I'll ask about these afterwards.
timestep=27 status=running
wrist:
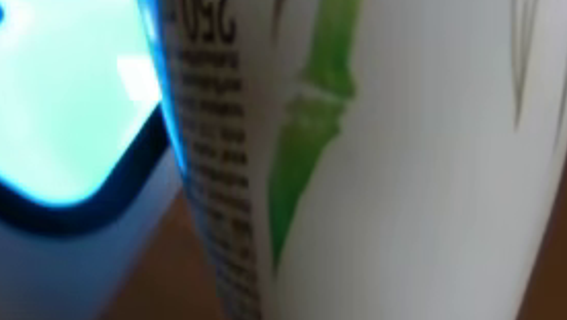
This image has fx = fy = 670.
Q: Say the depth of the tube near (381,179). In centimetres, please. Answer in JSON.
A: {"estimate_cm": 6.2}
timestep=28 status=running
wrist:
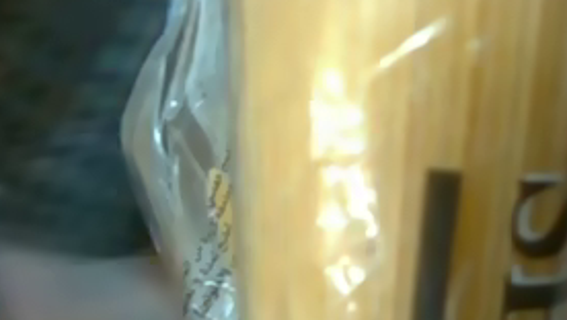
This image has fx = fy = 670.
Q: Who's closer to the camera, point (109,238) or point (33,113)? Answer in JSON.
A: {"estimate": "point (33,113)"}
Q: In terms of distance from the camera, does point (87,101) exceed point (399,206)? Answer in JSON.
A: {"estimate": true}
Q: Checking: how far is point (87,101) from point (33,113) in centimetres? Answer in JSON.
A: {"estimate_cm": 4.2}
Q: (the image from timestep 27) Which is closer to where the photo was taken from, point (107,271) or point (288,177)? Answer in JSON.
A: {"estimate": "point (288,177)"}
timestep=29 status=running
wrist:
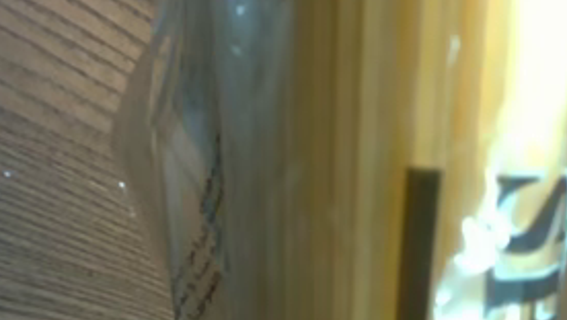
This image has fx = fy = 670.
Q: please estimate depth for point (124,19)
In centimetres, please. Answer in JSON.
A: {"estimate_cm": 25.7}
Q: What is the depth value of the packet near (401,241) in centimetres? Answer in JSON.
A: {"estimate_cm": 5.6}
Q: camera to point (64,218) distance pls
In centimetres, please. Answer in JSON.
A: {"estimate_cm": 21.6}
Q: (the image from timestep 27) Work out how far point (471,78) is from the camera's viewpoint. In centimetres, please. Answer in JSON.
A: {"estimate_cm": 5.9}
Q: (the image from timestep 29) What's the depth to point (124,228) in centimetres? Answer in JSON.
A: {"estimate_cm": 23.3}
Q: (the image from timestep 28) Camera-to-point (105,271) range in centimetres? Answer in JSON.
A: {"estimate_cm": 69.0}
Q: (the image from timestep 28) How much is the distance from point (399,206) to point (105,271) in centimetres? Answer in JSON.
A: {"estimate_cm": 66.8}
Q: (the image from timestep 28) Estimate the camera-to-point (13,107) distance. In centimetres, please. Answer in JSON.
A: {"estimate_cm": 56.9}
